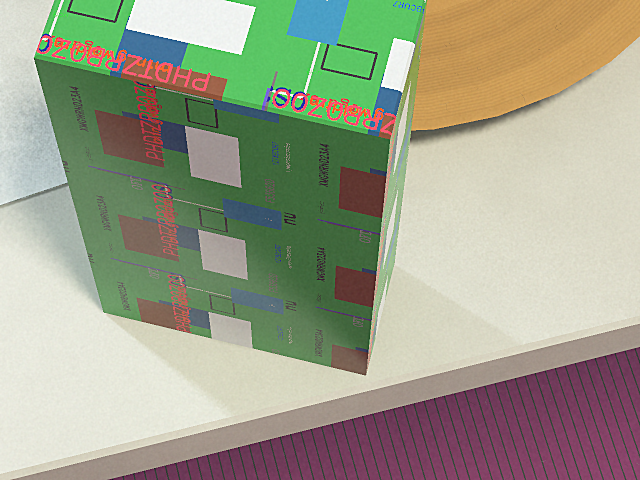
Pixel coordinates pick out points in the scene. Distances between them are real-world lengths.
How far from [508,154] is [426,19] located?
0.183 ft

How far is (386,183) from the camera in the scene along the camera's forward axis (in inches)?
17.57

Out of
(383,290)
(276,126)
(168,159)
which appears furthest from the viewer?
(383,290)

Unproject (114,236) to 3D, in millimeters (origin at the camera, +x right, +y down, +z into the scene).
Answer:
(-59, -1, 519)

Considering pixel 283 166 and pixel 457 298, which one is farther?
pixel 457 298

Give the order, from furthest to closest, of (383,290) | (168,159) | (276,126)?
(383,290), (168,159), (276,126)

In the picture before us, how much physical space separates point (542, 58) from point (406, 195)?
0.06 metres

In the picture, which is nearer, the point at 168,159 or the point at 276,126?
the point at 276,126

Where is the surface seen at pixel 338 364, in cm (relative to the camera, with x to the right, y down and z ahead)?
(0.6, 3.9, 57.1)

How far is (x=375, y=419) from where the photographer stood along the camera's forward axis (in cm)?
142.8

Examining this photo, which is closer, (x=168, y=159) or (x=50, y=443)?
(x=168, y=159)

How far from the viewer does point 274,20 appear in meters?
0.43

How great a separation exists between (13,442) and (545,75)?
209mm

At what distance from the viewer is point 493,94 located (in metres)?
0.59

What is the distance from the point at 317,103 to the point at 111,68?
50 mm

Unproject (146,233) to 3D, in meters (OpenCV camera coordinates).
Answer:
(-0.049, -0.002, 0.511)

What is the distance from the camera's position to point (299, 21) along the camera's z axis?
43.3 centimetres

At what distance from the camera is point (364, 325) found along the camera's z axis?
534 millimetres

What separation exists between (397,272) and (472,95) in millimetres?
63

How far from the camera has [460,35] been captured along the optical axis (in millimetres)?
614

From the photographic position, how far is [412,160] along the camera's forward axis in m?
0.60

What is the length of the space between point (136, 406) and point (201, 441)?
2.4 centimetres

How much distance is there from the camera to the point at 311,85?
42.6 cm
